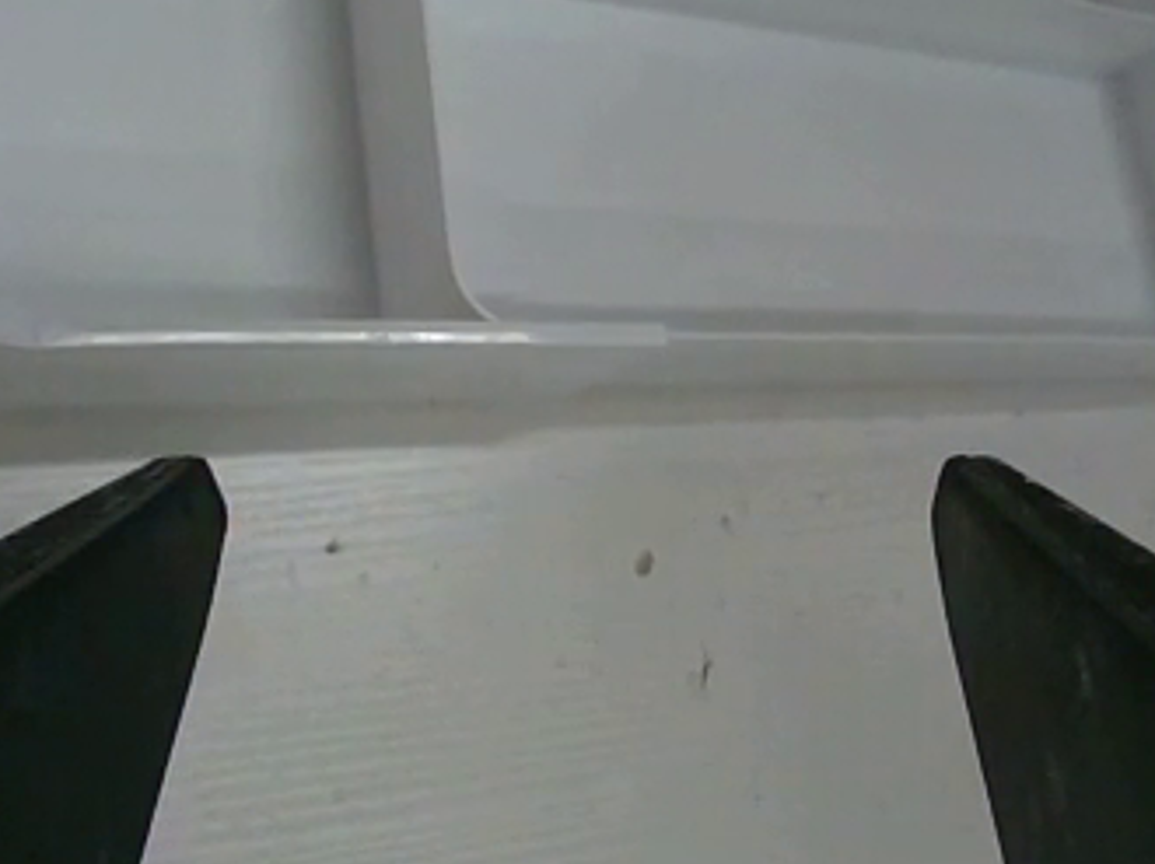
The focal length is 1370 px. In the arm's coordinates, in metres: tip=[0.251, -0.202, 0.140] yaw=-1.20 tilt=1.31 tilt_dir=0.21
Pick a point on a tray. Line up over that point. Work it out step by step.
Tray: pixel (862, 47)
Spot straight below the gripper: (236, 652)
Error right in the image ≈ 0.155 m
Error up in the image ≈ 0.178 m
Image right, in the arm's axes = (cos(yaw), sin(yaw)) = (cos(-1.20), sin(-1.20)) = (0.362, -0.932)
Image up, in the arm's axes = (-sin(yaw), cos(yaw)) = (0.932, 0.362)
Move = error right × image right + error up × image up = 0.155 × (0.362, -0.932) + 0.178 × (0.932, 0.362) = (0.222, -0.080) m
New position = tip + move = (0.251, -0.202) + (0.222, -0.080) = (0.473, -0.282) m
Length of the move = √(0.222² + (-0.080)²) = 0.236 m
Lined up to begin with (within 0.02 m)? 0.236 ≥ 0.02, so no
